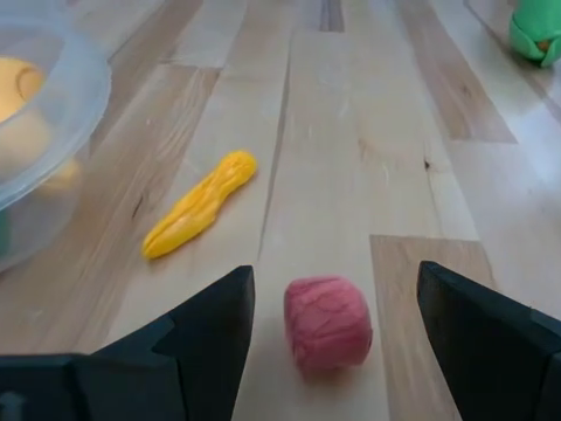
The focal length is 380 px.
Question: Along the viewing direction, how far away is the yellow-orange carrot at (200, 201)? Answer in metres.
Answer: 0.158 m

Question: I want to know how far the point at (144, 339) is from the camera. Answer in metres.
Answer: 0.065 m

Question: How far does the point at (171, 260) lie from the point of view of this shot? Answer in metres.
Answer: 0.147 m

Question: Please determine how far apart the yellow-orange carrot at (200, 201) and the point at (144, 339) are. Answer in metres.
Answer: 0.096 m

Question: Of the two, the point at (213, 136) and the point at (375, 218), which one is farther back?
Answer: The point at (213, 136)

Question: The point at (173, 21) is how far from the camera? Answer in metres.
Answer: 0.328 m

Question: The point at (147, 66) vs the point at (138, 128): is the first one farther from the camera? True or false?
Answer: True

